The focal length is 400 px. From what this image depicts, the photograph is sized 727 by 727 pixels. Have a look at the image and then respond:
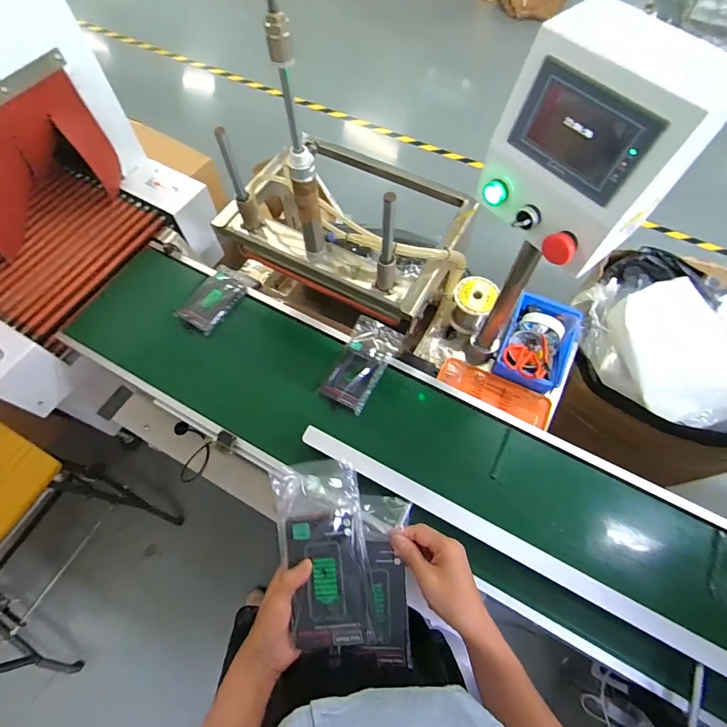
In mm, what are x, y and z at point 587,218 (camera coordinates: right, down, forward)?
(252, -164, 451)

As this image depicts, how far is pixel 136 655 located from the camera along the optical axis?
55.83 inches

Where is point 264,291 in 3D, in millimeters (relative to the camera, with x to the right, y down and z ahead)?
(-217, -158, 883)

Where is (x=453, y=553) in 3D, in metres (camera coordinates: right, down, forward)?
(0.096, 0.203, 0.427)

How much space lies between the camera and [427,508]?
24.89 inches

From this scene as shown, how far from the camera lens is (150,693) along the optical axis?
4.623ft

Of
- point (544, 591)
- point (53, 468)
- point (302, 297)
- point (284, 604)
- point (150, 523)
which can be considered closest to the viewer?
point (284, 604)

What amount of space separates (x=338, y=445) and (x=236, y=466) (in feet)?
0.827

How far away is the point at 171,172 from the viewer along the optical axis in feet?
3.326

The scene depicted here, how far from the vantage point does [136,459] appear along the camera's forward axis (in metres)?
1.468

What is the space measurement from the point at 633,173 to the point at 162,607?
73.29 inches

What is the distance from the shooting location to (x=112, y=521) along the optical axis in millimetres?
1421

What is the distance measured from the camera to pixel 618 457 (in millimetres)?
1076

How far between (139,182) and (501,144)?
911 millimetres

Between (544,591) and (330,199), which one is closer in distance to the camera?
(544,591)

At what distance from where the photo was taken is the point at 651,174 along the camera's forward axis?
1.229 ft

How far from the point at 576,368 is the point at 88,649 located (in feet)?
5.776

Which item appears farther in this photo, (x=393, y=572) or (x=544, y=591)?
(x=544, y=591)

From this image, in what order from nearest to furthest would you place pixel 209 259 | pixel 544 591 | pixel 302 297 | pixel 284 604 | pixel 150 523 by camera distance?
1. pixel 284 604
2. pixel 544 591
3. pixel 302 297
4. pixel 209 259
5. pixel 150 523

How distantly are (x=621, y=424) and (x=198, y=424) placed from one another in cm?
100.5

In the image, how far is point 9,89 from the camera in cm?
72.2

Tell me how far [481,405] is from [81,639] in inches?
60.87
